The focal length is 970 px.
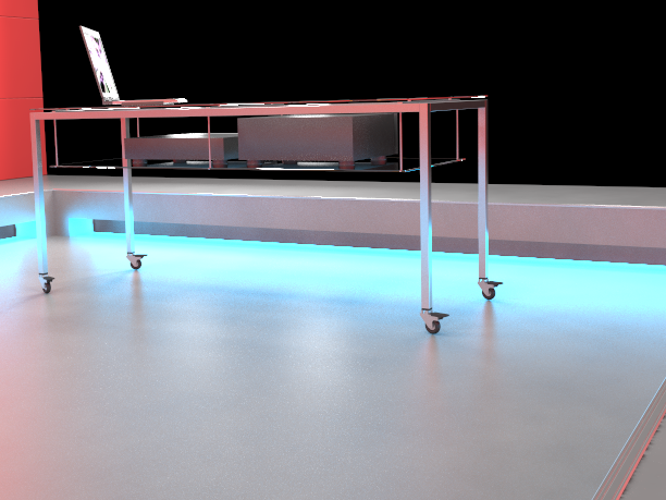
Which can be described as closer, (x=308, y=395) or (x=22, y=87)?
(x=308, y=395)

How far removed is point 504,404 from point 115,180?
383cm

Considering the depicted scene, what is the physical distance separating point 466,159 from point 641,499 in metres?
3.84

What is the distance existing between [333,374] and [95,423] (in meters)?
0.64

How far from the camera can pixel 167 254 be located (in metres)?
4.43

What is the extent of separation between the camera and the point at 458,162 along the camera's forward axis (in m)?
4.89

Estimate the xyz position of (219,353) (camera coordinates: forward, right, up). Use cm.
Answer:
(269, -32, -29)

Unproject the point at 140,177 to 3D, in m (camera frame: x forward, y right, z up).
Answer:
(5.80, -1.17, 0.44)

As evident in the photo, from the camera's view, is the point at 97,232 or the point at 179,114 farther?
the point at 97,232

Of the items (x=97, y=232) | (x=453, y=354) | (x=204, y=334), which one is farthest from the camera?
(x=97, y=232)

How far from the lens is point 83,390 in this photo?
7.73ft

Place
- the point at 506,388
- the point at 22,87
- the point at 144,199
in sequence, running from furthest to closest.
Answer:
the point at 22,87, the point at 144,199, the point at 506,388

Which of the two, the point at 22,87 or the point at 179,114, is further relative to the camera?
the point at 22,87

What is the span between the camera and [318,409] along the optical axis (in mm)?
2207

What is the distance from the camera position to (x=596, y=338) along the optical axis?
282 cm

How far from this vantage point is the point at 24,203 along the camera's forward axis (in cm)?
490

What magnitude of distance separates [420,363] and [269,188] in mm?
2406

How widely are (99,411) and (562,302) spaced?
171 centimetres

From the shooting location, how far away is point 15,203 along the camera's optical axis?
484cm

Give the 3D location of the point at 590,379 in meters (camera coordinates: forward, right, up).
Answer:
(2.42, 0.62, -0.31)

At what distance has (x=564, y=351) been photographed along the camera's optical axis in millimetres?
2680

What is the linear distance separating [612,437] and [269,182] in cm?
340

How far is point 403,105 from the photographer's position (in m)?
2.81
